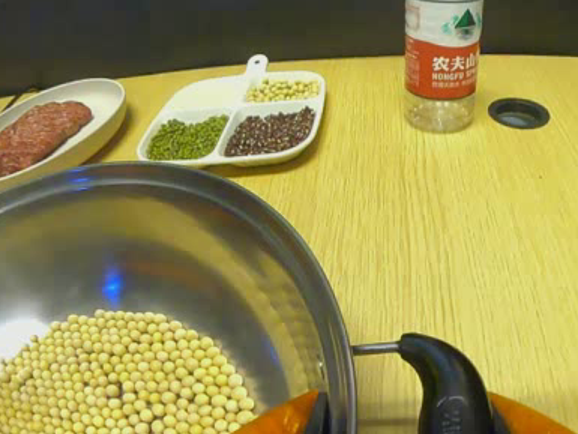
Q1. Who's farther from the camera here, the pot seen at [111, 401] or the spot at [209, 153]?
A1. The spot at [209, 153]

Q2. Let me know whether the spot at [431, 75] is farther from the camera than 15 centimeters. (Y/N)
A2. Y

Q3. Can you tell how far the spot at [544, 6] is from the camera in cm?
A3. 42.0 centimeters

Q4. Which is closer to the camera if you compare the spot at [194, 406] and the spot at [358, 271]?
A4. The spot at [194, 406]

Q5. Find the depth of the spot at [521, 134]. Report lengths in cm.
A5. 35.1 centimeters

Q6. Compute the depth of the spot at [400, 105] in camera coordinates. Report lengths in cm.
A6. 41.8 centimeters

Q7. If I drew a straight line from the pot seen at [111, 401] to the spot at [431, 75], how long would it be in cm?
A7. 32.7 centimeters

